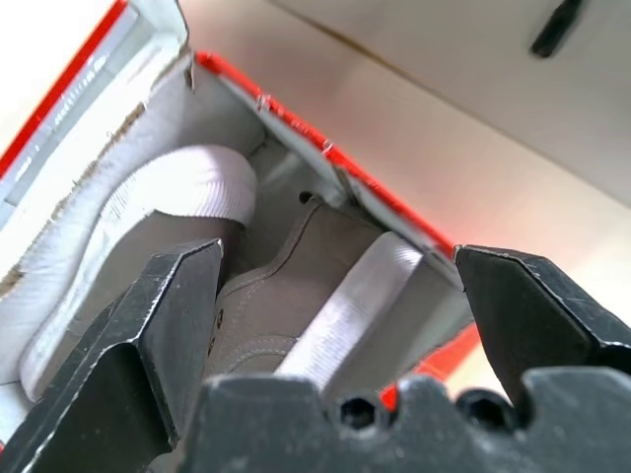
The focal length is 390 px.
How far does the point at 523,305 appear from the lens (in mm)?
74

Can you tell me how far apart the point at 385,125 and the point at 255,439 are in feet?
0.591

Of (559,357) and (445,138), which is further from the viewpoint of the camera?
(445,138)

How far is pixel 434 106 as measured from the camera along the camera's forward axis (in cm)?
19.5

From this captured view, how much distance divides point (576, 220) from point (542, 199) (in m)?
0.016

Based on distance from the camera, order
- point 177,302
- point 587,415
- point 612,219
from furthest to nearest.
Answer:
point 612,219, point 177,302, point 587,415

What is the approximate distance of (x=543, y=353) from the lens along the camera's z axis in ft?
0.223

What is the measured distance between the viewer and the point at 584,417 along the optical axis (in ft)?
0.159

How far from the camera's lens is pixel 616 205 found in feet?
0.531

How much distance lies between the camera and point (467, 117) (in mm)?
189

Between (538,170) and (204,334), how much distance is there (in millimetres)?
162

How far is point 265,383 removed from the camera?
0.052 meters

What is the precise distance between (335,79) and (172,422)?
0.633 ft

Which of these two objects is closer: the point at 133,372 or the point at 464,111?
the point at 133,372

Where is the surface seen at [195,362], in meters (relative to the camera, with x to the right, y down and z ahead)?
(-0.023, 0.026, 0.079)

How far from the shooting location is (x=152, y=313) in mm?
63

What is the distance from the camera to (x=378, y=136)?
200 millimetres

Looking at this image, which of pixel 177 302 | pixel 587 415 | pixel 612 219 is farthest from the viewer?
pixel 612 219

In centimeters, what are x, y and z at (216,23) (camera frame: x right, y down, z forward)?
(-5.9, -13.2, 24.0)

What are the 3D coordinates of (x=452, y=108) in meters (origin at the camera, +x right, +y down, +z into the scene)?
(0.070, -0.063, 0.192)

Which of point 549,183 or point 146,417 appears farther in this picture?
point 549,183

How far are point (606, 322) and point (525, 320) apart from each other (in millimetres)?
14
